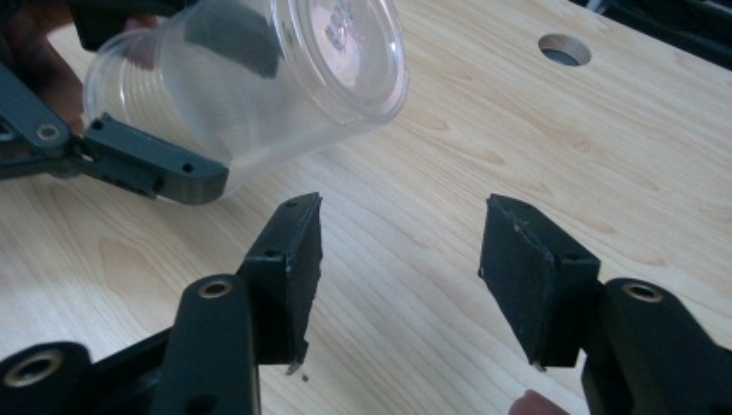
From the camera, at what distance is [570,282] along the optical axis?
0.074m

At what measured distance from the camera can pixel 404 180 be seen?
259 millimetres

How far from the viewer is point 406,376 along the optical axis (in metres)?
0.192

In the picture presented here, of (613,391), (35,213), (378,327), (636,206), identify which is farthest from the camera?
(636,206)

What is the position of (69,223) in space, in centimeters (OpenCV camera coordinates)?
(-17.9, 0.9, 22.6)

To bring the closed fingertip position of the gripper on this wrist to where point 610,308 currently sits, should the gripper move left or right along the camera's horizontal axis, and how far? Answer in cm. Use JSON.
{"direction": "right", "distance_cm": 3.6}

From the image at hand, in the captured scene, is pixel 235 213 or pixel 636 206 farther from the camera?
pixel 636 206

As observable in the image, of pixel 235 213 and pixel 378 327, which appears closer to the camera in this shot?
pixel 378 327

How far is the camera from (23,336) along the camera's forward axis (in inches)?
7.51

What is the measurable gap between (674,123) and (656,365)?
34.2 cm

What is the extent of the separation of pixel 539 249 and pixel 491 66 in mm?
297

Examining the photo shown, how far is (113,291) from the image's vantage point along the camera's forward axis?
0.675 ft

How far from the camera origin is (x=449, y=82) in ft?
1.040

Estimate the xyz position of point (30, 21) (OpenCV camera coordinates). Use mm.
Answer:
(-123, -69, 137)

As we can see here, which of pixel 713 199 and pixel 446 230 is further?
pixel 713 199

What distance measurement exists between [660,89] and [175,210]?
1.333 ft

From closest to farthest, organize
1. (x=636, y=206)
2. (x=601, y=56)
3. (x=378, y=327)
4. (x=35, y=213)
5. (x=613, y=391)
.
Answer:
(x=613, y=391) < (x=378, y=327) < (x=35, y=213) < (x=636, y=206) < (x=601, y=56)

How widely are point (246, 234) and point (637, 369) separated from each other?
0.682ft

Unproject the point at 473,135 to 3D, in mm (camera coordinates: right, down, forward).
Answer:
(83, -55, 285)

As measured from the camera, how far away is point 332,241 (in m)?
0.231

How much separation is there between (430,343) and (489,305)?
4.2 centimetres

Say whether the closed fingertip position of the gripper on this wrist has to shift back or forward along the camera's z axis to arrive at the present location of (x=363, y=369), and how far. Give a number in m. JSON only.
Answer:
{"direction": "forward", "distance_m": 0.081}

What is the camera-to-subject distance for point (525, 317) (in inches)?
3.34

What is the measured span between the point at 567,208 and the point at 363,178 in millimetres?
140

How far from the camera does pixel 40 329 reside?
7.59 inches

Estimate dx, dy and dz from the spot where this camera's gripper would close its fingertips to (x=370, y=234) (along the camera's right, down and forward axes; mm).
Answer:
(-5, 8, 123)

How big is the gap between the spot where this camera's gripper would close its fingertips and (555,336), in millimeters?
50
